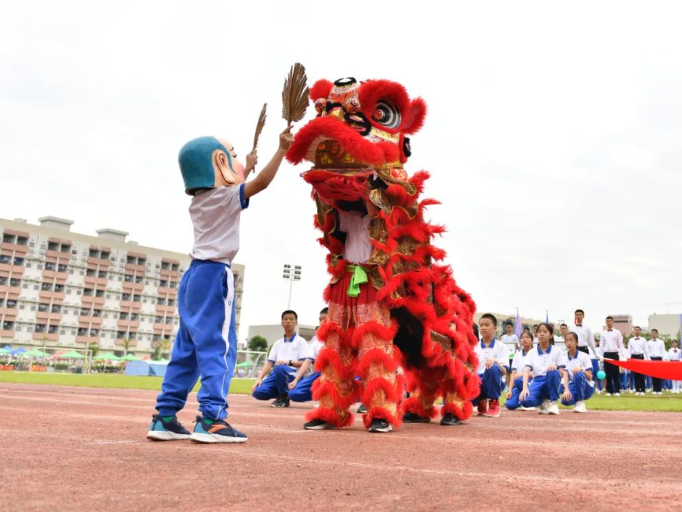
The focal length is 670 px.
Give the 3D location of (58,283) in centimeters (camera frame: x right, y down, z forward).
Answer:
(-2849, 273, 6792)

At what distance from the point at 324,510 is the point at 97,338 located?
242 ft

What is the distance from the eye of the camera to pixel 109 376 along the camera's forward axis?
3607cm

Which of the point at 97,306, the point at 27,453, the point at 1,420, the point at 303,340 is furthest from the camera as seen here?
the point at 97,306

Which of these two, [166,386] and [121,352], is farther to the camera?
[121,352]

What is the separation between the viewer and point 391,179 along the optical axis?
18.7 ft

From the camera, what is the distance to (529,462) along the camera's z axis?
3.52 metres

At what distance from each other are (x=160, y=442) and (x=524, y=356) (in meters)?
7.04

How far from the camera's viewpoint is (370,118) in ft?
18.9

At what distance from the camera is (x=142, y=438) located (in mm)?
4232

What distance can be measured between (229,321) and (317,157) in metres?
1.85

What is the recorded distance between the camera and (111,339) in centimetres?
7194

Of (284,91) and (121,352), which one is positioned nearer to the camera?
(284,91)

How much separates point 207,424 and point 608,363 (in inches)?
527

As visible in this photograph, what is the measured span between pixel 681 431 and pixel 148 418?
4.84 m

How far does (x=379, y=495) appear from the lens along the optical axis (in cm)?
241

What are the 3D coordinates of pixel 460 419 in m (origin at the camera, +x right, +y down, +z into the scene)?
(1.10, 1.51, 6.20)

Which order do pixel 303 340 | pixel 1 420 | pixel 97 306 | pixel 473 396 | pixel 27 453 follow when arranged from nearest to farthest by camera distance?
pixel 27 453 → pixel 1 420 → pixel 473 396 → pixel 303 340 → pixel 97 306

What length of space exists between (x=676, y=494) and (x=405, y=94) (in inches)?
166

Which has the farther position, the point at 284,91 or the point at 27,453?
the point at 284,91

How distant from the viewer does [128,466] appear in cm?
296

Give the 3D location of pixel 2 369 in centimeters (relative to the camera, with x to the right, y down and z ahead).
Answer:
(-2589, 865, 5161)

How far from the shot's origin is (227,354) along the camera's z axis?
168 inches
